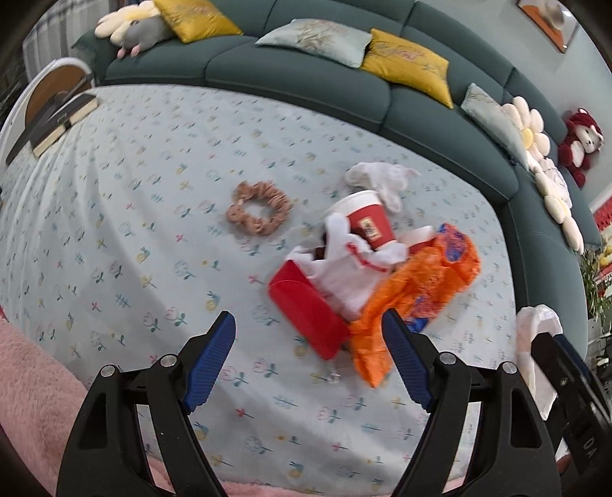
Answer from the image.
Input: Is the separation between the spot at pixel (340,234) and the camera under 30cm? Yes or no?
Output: Yes.
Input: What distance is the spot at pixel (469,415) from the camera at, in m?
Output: Roughly 0.201m.
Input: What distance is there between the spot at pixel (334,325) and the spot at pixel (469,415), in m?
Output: Roughly 0.256m.
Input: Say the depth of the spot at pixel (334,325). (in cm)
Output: Roughly 19.4cm.
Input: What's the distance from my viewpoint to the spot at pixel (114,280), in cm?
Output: Roughly 19.4cm.
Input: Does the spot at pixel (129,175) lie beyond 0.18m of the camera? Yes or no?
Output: Yes.
